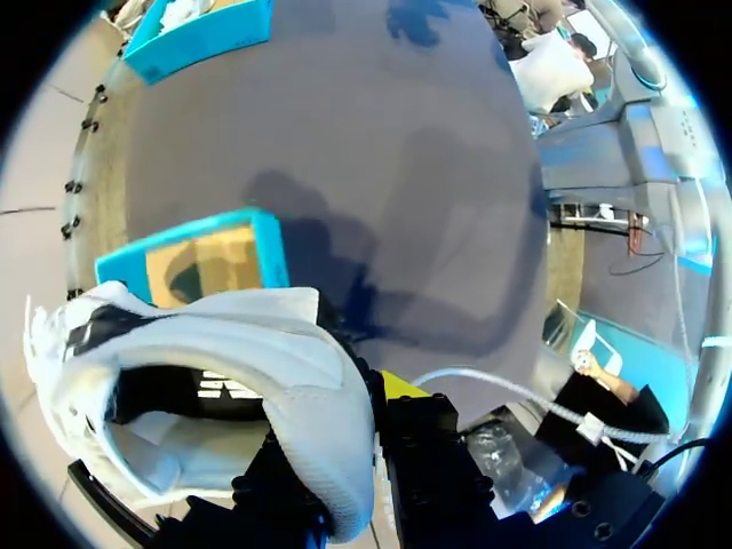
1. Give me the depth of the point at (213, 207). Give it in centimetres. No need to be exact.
About 34 cm from the camera.
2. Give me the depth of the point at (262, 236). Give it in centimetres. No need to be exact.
About 25 cm from the camera.
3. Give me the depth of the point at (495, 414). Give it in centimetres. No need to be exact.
About 166 cm from the camera.
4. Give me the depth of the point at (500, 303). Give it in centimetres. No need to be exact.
About 50 cm from the camera.
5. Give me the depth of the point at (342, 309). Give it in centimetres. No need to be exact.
About 42 cm from the camera.
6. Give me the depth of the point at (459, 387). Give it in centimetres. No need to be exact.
About 53 cm from the camera.
